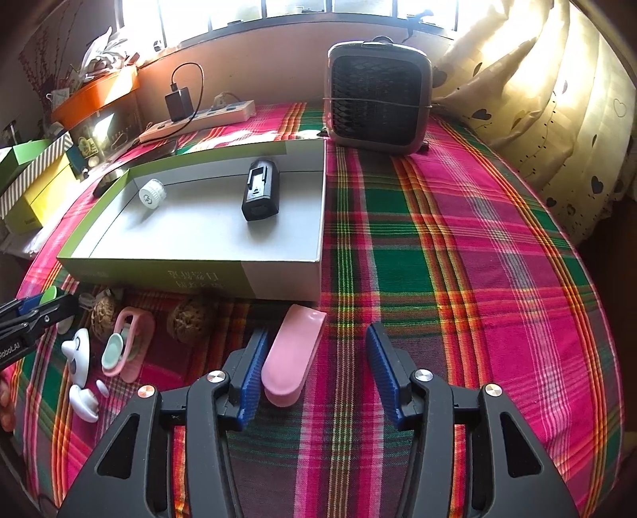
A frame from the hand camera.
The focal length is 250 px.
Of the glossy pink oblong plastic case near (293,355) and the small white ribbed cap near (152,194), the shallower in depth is the glossy pink oblong plastic case.
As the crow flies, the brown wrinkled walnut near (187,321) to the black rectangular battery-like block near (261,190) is 4 in.
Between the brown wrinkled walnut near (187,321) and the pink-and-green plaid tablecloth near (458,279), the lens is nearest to the brown wrinkled walnut.
